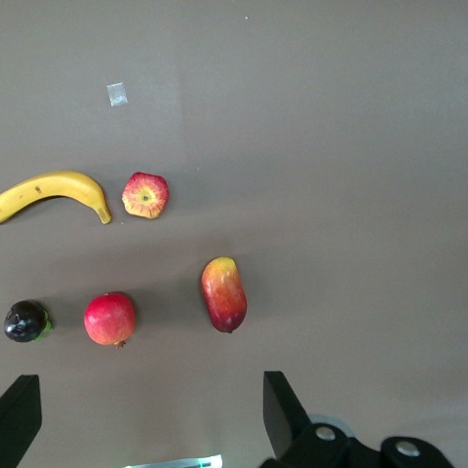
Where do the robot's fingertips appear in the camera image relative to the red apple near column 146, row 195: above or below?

below

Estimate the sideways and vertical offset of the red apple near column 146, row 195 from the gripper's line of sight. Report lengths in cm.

left: 3.4 cm and up: 8.9 cm

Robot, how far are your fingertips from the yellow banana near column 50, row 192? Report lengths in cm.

43.3 cm

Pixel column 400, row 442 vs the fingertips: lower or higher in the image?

lower

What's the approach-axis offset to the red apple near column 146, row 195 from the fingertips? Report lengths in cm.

36.9 cm

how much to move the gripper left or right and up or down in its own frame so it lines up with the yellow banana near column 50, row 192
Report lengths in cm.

left: 17.4 cm and up: 9.4 cm

